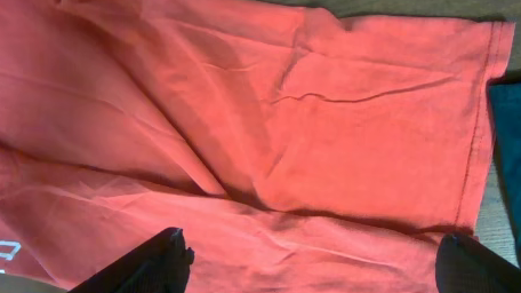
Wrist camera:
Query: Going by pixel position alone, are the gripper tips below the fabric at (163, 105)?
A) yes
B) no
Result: A) yes
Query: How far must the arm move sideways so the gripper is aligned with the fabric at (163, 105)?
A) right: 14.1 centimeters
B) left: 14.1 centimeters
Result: B) left: 14.1 centimeters
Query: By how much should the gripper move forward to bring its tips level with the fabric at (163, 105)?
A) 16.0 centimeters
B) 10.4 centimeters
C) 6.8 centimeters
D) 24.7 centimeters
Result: D) 24.7 centimeters
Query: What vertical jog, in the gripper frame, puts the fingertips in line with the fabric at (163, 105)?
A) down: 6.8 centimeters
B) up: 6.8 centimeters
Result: A) down: 6.8 centimeters
